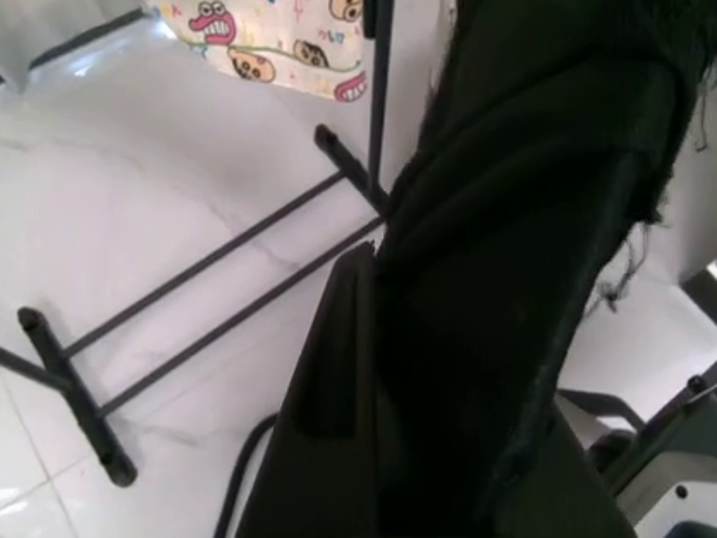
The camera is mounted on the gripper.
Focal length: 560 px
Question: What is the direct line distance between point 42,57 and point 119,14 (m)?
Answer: About 0.210 metres

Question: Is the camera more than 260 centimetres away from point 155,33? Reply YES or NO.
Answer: NO

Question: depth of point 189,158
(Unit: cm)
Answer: About 124.3 centimetres

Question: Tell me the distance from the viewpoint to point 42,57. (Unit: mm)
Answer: About 1308 millimetres

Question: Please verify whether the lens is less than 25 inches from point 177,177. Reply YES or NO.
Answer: NO

